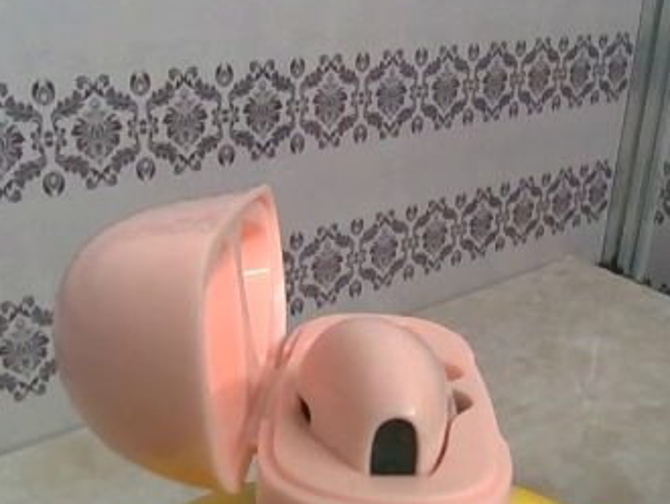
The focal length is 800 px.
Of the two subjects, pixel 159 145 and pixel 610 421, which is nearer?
pixel 159 145

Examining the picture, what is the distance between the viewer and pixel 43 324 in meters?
0.516

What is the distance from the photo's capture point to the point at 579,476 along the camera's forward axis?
51.9 centimetres

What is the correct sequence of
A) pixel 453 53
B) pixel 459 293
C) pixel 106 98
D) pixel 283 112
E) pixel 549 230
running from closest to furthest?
pixel 106 98
pixel 283 112
pixel 453 53
pixel 459 293
pixel 549 230

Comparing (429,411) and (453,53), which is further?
(453,53)

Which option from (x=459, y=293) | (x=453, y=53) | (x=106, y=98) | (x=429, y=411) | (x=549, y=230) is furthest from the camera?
(x=549, y=230)

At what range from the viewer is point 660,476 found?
518 millimetres

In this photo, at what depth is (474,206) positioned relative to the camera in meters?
0.731

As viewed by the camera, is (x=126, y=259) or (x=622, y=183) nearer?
(x=126, y=259)

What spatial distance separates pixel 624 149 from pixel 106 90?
57.0 centimetres

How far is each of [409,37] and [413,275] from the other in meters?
0.209

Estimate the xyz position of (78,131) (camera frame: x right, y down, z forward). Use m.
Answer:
(-0.156, -0.073, 0.490)

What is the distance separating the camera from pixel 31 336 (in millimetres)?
514

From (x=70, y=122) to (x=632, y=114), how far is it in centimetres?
58.8

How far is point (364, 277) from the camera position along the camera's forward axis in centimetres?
67.7

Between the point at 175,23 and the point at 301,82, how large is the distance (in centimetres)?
10.7

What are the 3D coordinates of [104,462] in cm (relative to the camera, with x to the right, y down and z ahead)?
(-14.8, 13.5, 52.0)

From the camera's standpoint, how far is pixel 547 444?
54.9 cm

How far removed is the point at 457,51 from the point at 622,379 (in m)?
0.297

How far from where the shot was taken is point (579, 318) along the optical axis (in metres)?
0.724

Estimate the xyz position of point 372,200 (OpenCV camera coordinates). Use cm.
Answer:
(3.1, -4.2, 65.4)

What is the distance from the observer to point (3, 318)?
1.637 ft

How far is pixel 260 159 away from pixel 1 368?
220mm
